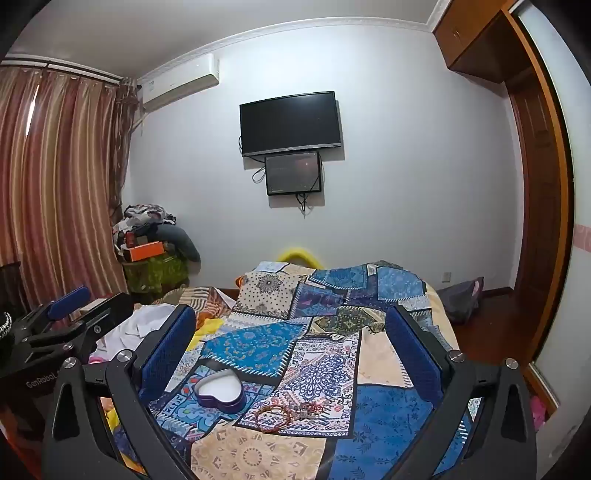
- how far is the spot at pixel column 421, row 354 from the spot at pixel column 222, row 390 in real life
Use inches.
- That's roughly 16.5 inches.
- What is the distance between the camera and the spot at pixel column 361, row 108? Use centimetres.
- 142.3 centimetres, roughly.
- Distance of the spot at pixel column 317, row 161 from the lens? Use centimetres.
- Approximately 151.5 centimetres.
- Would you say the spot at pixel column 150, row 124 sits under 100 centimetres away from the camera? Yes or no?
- No.
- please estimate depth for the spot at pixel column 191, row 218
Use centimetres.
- Close to 189.8 centimetres.
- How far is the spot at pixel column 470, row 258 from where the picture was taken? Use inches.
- About 58.0 inches from the camera.
